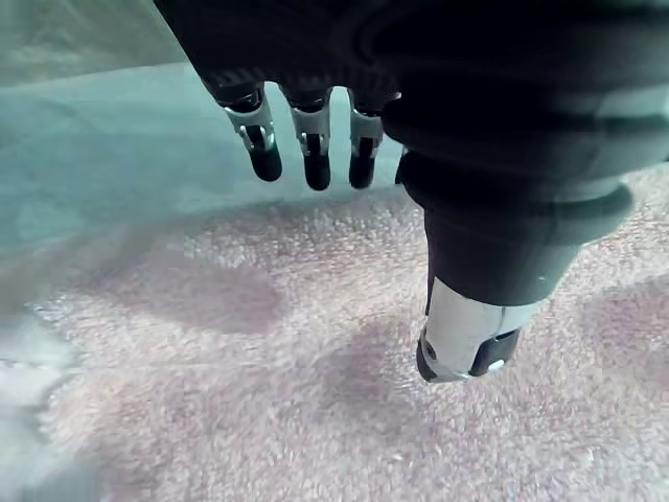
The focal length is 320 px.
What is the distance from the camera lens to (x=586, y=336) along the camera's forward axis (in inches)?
6.52

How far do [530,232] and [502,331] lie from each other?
0.104 feet

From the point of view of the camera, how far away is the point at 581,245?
0.063m

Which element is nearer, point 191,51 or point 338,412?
point 191,51

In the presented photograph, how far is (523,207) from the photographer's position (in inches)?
2.29

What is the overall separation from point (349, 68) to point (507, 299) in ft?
0.204

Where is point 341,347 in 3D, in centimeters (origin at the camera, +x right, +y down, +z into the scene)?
(-0.2, 4.5, 16.3)

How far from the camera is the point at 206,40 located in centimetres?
7.3

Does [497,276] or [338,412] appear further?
[338,412]

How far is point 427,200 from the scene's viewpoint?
6.9 cm

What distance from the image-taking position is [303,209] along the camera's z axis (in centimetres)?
18.2

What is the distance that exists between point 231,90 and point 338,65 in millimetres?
62

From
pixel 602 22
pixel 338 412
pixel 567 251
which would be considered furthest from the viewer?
pixel 338 412

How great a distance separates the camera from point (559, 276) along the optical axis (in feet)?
0.234

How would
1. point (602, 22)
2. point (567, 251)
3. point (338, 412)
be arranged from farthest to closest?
point (338, 412), point (567, 251), point (602, 22)

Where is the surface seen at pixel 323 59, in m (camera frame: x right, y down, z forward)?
(-0.005, -0.043, 0.067)

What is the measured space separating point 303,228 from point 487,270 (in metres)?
0.122

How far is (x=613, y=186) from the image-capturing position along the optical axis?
0.055 m

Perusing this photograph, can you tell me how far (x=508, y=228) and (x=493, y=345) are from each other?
0.039m

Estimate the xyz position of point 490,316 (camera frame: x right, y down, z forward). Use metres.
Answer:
(0.036, 0.014, 0.079)

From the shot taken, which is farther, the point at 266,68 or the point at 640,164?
the point at 266,68

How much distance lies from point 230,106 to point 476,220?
4.27 inches

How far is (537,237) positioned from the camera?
0.061 m
